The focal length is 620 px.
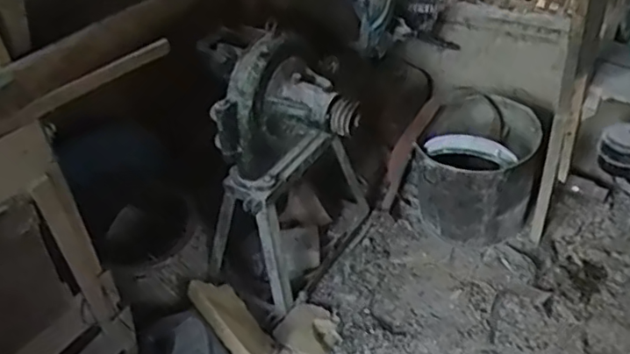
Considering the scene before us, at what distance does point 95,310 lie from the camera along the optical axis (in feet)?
4.917

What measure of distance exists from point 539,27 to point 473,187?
1.912ft

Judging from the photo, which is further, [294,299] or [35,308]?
[294,299]

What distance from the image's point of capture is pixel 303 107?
148.0 centimetres

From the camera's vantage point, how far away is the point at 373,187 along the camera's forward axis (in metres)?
2.097

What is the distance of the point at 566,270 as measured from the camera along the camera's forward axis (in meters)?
1.830

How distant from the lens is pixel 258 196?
1601 mm

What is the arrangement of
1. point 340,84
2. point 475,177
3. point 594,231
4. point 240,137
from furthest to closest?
point 340,84 → point 594,231 → point 475,177 → point 240,137

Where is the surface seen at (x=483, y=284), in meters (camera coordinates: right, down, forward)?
(0.493, 0.314, 1.802)

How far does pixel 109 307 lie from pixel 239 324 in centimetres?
33.5

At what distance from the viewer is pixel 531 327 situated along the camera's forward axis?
166.9 centimetres

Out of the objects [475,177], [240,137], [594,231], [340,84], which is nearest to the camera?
[240,137]

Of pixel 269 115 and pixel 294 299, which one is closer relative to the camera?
pixel 269 115

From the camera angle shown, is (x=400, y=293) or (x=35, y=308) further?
(x=400, y=293)

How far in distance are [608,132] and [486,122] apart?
357 millimetres

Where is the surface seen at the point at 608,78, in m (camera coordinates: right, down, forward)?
(0.774, -0.260, 1.627)

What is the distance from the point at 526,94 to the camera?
5.941ft

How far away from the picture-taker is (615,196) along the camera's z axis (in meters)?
1.954

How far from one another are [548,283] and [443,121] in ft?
1.862

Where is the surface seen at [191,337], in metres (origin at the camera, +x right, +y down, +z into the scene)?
(-0.315, 0.411, 1.575)

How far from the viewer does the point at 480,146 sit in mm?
1696

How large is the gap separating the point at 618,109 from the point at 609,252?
1.457ft

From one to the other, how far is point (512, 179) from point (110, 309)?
112.3 cm
